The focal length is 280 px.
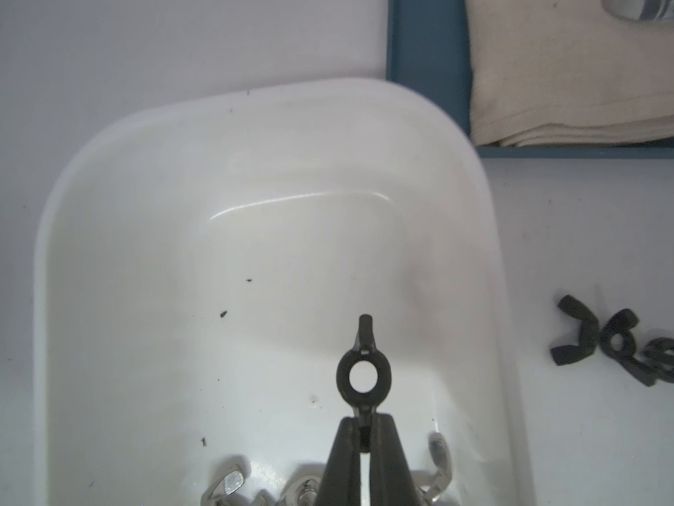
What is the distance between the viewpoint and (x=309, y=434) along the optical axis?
14.6 cm

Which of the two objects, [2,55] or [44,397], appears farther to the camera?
[2,55]

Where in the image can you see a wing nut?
[364,372]

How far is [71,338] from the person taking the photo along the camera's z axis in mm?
107

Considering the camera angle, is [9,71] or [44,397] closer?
[44,397]

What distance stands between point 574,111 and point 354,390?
15.7 cm

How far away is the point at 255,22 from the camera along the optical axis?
0.173 meters

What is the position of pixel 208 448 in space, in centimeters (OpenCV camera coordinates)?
(-6.9, 9.7, 14.8)

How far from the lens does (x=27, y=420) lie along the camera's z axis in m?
0.153

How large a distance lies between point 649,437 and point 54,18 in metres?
0.402

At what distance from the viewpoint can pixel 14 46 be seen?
17.6cm

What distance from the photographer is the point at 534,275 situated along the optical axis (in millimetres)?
152

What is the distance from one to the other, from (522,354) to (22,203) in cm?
29.3

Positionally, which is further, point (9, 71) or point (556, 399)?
point (9, 71)

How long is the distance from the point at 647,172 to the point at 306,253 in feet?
0.616

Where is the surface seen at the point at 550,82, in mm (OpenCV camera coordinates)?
(103, -77, 139)

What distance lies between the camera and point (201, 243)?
0.158m

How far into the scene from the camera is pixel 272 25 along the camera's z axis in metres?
0.173
